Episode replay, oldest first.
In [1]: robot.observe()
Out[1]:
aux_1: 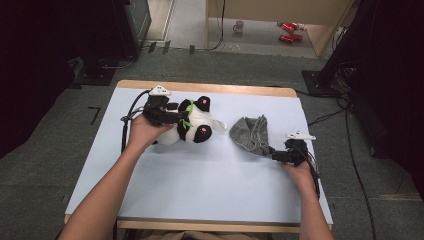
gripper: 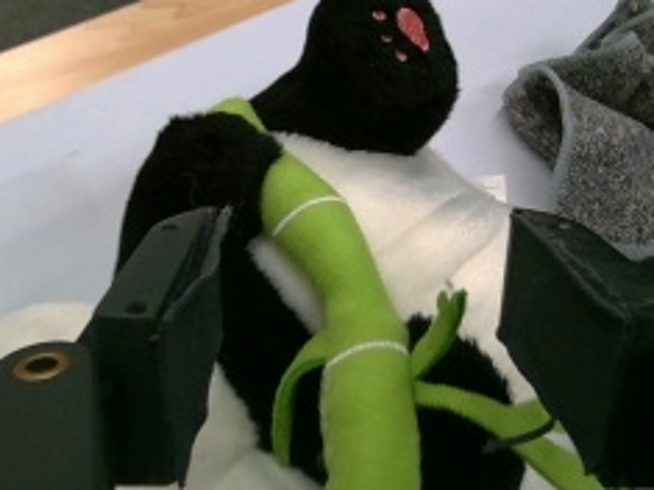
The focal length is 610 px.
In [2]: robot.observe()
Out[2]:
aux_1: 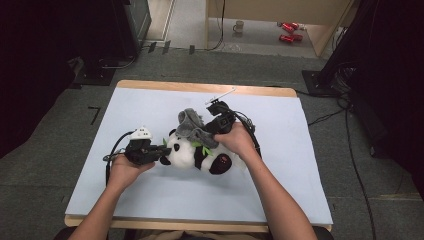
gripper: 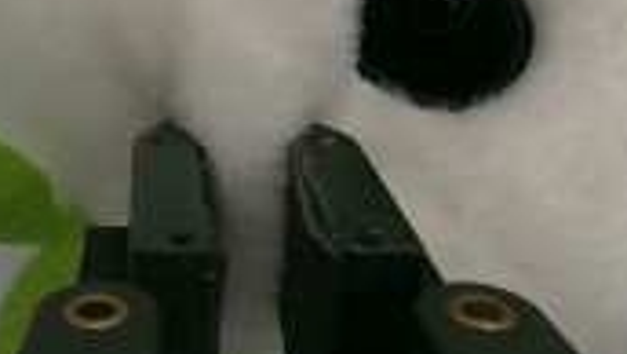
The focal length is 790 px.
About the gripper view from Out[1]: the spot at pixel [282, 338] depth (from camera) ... 14.7 cm.
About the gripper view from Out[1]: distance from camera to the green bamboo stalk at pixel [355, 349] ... 12.0 cm.
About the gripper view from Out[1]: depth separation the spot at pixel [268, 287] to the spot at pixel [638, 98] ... 15.5 cm.
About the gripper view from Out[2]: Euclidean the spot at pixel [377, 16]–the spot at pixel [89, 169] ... 5.0 cm.
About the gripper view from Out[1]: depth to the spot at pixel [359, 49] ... 15.9 cm.
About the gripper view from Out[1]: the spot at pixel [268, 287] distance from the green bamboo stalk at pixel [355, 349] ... 3.4 cm.
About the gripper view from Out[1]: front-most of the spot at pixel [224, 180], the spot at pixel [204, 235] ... The spot at pixel [204, 235].
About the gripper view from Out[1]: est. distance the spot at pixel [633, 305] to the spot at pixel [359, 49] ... 10.8 cm.
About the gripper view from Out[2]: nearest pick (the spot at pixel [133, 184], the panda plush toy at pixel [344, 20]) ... The spot at pixel [133, 184].
